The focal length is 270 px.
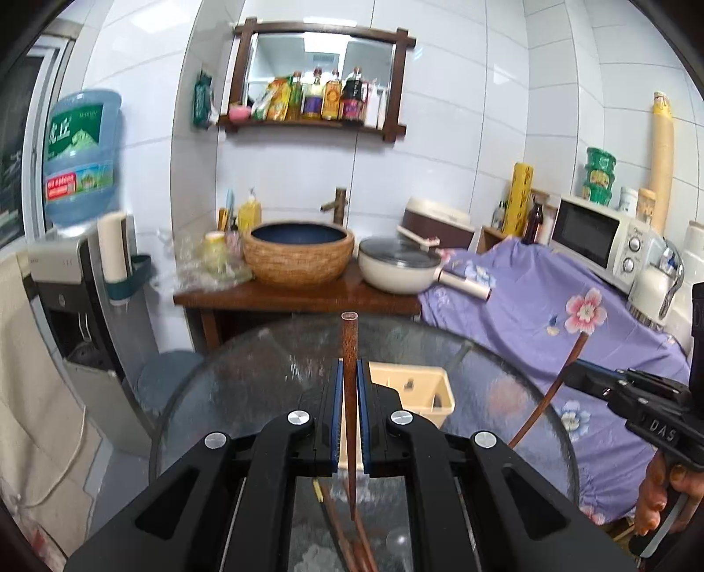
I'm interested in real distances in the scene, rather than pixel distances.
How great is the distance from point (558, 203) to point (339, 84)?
1.02 m

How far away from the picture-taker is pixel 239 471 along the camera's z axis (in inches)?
2.68

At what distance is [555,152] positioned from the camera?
85.2cm

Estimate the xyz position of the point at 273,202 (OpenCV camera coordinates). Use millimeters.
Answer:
(-335, -399, 1071)

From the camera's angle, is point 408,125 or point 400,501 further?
point 408,125

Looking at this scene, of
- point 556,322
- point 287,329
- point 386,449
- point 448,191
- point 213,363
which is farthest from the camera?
point 448,191

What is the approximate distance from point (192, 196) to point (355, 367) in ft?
3.15

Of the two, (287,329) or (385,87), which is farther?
(385,87)

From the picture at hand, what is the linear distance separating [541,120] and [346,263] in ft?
4.08

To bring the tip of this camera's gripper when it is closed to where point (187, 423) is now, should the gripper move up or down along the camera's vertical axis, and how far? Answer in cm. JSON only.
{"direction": "down", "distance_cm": 18.1}

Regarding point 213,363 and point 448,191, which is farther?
point 448,191

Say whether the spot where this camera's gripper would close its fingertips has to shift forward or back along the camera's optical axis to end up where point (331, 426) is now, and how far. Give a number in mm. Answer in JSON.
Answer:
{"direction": "back", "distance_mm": 51}

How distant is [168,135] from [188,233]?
1.102 ft

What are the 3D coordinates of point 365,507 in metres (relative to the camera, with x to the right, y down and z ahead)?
(0.019, 0.286, 0.281)

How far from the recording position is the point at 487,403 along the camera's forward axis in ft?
1.54

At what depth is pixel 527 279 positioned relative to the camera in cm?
87.2

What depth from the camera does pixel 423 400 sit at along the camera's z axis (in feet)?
1.12

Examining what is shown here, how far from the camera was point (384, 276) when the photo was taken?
0.82m

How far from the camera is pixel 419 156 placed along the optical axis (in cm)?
105.6

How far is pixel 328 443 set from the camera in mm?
71

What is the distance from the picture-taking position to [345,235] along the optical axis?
37.20 inches

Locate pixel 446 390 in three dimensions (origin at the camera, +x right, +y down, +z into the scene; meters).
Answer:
(0.115, 0.114, 0.299)

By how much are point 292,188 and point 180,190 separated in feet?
1.60

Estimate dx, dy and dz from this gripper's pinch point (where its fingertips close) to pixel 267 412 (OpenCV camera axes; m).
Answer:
(-0.144, 0.166, 0.286)

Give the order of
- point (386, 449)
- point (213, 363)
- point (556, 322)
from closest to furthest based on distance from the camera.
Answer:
point (386, 449) → point (213, 363) → point (556, 322)

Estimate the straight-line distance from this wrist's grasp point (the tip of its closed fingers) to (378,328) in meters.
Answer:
0.57

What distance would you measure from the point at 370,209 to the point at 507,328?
747 mm
